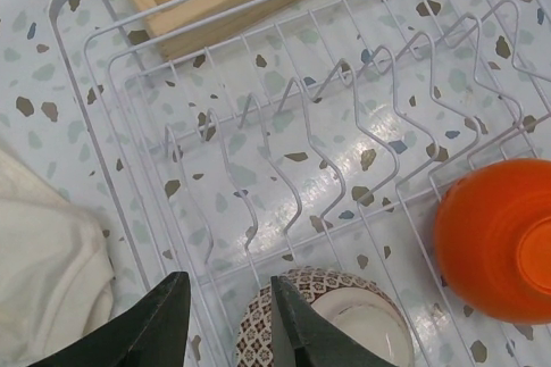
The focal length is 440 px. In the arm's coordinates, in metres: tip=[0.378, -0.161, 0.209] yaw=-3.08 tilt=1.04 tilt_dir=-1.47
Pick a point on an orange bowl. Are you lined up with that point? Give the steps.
Orange bowl: at (523, 227)
Where the gripper would land if lowered straight down: (253, 293)
Offset right in the picture: about 0.160 m
Offset up in the picture: about 0.036 m
Picture right, in the arm's axes = (cos(yaw), sin(yaw)) = (cos(-3.08), sin(-3.08)) = (-0.998, -0.062)
Picture up, in the arm's axes = (-sin(yaw), cos(yaw)) = (0.062, -0.998)
Move = offset right * picture right + offset up * picture up = 0.160 * (-0.998, -0.062) + 0.036 * (0.062, -0.998) = (-0.157, -0.046) m
Goal = tip + move = (0.378, -0.161) + (-0.157, -0.046) = (0.221, -0.207) m
Length of the move = sqrt((-0.157)^2 + (-0.046)^2) = 0.164 m
Lined up (within 0.02 m)? 0.164 >= 0.02, so no
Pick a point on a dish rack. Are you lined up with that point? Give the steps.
Dish rack: at (308, 140)
Where the gripper would land if lowered straight down: (253, 293)
Offset right in the picture: about 0.043 m
Offset up in the picture: about 0.124 m
Picture right, in the arm's axes = (cos(yaw), sin(yaw)) = (cos(-3.08), sin(-3.08)) = (-0.998, -0.062)
Picture up, in the arm's axes = (-sin(yaw), cos(yaw)) = (0.062, -0.998)
Move = offset right * picture right + offset up * picture up = 0.043 * (-0.998, -0.062) + 0.124 * (0.062, -0.998) = (-0.035, -0.126) m
Goal = tip + move = (0.378, -0.161) + (-0.035, -0.126) = (0.343, -0.287) m
Length of the move = sqrt((-0.035)^2 + (-0.126)^2) = 0.131 m
Lined up (within 0.02 m)? 0.131 >= 0.02, so no
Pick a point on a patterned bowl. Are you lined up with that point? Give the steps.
Patterned bowl: at (358, 310)
Where the gripper would land if lowered straight down: (253, 293)
Offset right in the picture: about 0.061 m
Offset up in the picture: about -0.011 m
Picture right, in the arm's axes = (cos(yaw), sin(yaw)) = (cos(-3.08), sin(-3.08)) = (-0.998, -0.062)
Picture up, in the arm's axes = (-sin(yaw), cos(yaw)) = (0.062, -0.998)
Move = offset right * picture right + offset up * picture up = 0.061 * (-0.998, -0.062) + (-0.011) * (0.062, -0.998) = (-0.062, 0.007) m
Goal = tip + move = (0.378, -0.161) + (-0.062, 0.007) = (0.316, -0.154) m
Length of the move = sqrt((-0.062)^2 + 0.007^2) = 0.062 m
Lined up (within 0.02 m)? 0.062 >= 0.02, so no
